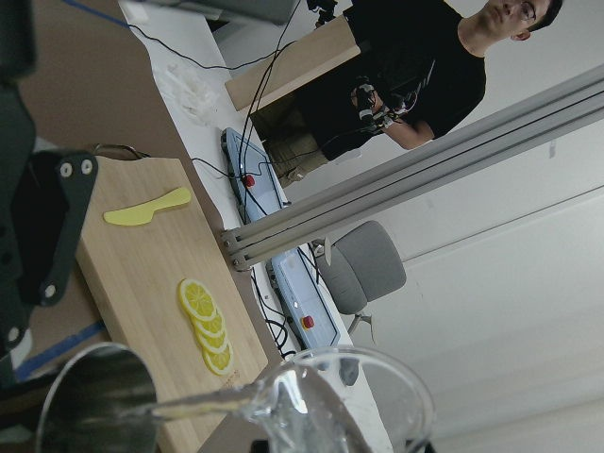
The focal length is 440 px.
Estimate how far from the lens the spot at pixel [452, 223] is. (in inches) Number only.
97.0
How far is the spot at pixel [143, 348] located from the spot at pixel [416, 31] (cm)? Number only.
105.6
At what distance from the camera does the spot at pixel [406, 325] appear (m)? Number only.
2.653
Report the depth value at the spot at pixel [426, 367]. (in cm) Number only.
266.5
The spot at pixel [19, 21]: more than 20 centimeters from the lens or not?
No
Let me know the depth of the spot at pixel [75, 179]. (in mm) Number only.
159
